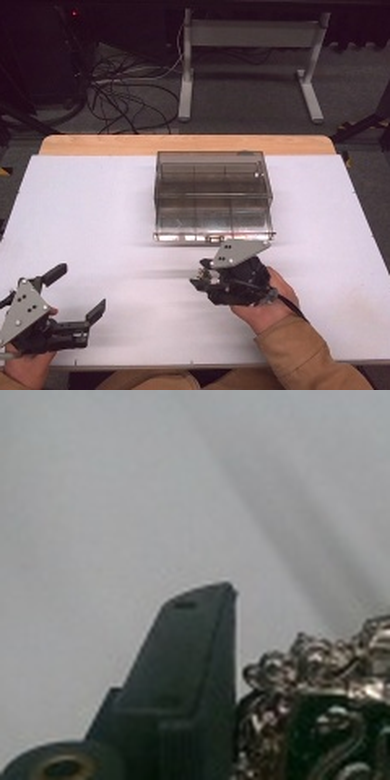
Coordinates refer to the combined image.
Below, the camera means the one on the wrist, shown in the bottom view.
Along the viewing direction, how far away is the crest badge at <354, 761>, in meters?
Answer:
approximately 0.082 meters
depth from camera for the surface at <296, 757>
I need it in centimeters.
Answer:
approximately 8.3 centimeters
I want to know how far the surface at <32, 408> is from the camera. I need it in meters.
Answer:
approximately 0.242 meters
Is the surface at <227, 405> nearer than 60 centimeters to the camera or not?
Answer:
yes
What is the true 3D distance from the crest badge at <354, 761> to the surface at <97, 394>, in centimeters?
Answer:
approximately 18.8 centimeters
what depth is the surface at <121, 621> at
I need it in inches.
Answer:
approximately 7.8 inches
